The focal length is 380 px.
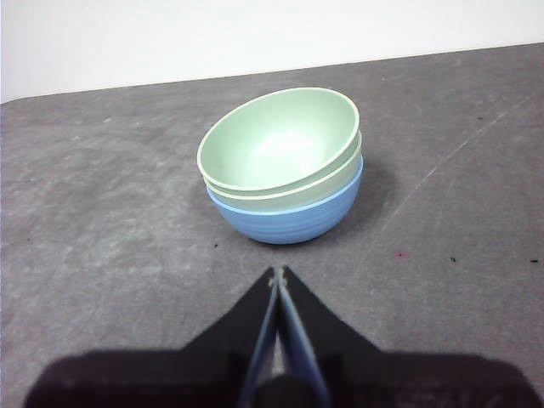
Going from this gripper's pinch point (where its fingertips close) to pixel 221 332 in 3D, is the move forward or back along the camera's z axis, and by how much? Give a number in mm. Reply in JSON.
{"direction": "back", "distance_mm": 48}

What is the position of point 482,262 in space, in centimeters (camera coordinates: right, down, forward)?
(14.7, 4.3, 27.8)

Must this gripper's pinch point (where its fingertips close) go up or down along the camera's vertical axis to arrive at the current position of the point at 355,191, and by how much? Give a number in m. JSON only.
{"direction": "up", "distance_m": 0.035}

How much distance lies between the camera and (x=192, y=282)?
0.313 meters

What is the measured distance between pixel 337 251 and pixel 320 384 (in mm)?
246

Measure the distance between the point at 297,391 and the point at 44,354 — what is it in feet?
0.879

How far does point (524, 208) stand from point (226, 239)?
25.5cm

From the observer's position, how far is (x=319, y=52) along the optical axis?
2.348ft

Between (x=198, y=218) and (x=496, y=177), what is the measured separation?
28.8 centimetres

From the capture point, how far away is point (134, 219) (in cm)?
40.5

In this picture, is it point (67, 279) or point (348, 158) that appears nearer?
point (348, 158)

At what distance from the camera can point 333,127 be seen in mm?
340

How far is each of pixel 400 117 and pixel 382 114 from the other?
0.029 m

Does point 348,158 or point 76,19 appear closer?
point 348,158

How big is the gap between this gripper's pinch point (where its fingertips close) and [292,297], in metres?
0.030

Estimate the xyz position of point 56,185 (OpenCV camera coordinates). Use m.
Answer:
(-0.292, -0.022, 0.506)

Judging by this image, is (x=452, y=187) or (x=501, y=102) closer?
(x=452, y=187)

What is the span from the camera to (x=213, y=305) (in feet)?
0.948

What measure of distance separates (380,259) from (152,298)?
7.17 inches

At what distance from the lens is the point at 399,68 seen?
0.654 metres

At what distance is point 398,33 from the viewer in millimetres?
667

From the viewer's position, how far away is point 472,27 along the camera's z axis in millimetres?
634

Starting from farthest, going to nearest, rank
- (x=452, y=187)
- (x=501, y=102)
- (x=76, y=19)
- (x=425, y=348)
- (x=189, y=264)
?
(x=76, y=19) > (x=501, y=102) > (x=452, y=187) > (x=189, y=264) > (x=425, y=348)

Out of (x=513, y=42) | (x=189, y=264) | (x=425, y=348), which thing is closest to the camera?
(x=425, y=348)

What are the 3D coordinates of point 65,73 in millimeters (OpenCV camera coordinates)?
(-481, -291, 866)

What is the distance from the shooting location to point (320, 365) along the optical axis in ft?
0.235

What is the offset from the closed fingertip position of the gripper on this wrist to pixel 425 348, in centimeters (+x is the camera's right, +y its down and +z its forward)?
(8.8, 6.2, 9.8)
